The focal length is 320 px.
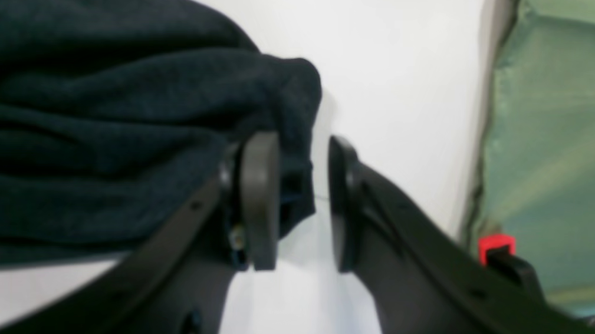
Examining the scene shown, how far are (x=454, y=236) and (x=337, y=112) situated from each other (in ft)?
0.373

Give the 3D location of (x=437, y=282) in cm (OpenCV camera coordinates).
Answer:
(2.6, 2.2, 5.9)

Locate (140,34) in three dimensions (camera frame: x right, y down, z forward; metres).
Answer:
(-0.063, -0.053, 0.134)

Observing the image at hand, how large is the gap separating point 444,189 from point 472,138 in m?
0.038

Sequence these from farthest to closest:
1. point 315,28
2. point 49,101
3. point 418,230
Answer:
point 315,28
point 49,101
point 418,230

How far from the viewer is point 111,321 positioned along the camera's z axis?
4.9 cm

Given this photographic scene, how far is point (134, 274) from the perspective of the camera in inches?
2.37

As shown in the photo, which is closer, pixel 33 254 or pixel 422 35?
pixel 33 254

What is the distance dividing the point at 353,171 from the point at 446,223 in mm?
140

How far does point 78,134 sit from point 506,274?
0.238 metres

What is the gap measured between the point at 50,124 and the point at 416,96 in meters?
0.179

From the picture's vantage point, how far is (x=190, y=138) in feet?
0.462

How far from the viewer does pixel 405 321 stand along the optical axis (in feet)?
0.232

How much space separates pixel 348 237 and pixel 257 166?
0.034 metres

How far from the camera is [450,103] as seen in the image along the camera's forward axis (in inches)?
7.93

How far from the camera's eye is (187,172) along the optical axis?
0.463ft

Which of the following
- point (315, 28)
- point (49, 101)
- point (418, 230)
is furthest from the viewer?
point (315, 28)

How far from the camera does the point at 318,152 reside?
175mm

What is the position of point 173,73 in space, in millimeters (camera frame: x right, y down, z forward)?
(-51, -38, 136)

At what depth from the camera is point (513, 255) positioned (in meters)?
0.203

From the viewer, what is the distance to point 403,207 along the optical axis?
8.2 centimetres

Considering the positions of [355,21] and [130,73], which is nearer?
[130,73]

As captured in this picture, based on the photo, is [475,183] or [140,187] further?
[475,183]
